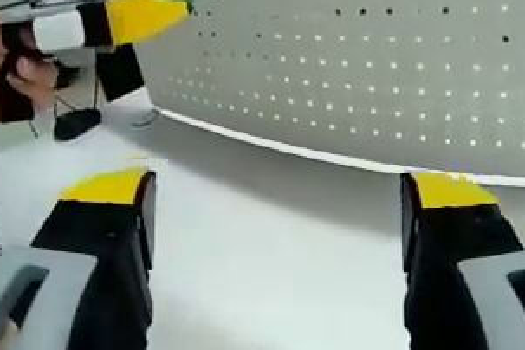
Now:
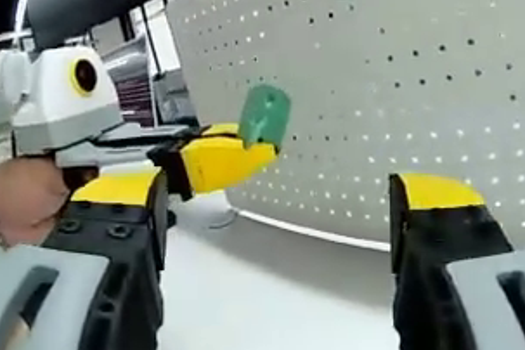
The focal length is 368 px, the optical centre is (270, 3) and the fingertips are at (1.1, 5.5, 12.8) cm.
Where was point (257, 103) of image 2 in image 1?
out of view
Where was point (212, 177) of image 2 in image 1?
[130, 25]
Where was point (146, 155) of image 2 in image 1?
[75, 7]
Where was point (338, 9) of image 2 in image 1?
out of view
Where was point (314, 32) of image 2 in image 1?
out of view
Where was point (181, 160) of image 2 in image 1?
[104, 10]
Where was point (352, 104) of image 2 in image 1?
[269, 3]
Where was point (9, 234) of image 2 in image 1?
out of view
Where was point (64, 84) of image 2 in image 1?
out of view
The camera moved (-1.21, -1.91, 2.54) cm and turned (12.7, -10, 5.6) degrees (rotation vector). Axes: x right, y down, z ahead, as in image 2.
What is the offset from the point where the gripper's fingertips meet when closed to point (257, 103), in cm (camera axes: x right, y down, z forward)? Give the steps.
Same point in image 1: out of view, so can't triangulate
Depth ≈ 19.2 cm
Right of the camera ≈ -0.7 cm
Down from the camera ≈ 5.4 cm
Offset = (right, down, depth) - fingertips = (-0.7, 5.4, 19.2) - (1.1, 5.5, 12.8) = (-1.8, -0.1, 6.4) cm
Between the fingers? no
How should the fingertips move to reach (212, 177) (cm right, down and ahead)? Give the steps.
Same point in image 1: (130, 25)
Lens distortion: too large to triangulate
Depth ≈ 17.6 cm
Right of the camera ≈ -3.1 cm
Down from the camera ≈ 9.2 cm
Offset = (right, down, depth) - fingertips = (-3.1, 9.2, 17.6) - (1.1, 5.5, 12.8) = (-4.2, 3.7, 4.8) cm
Between the fingers? no
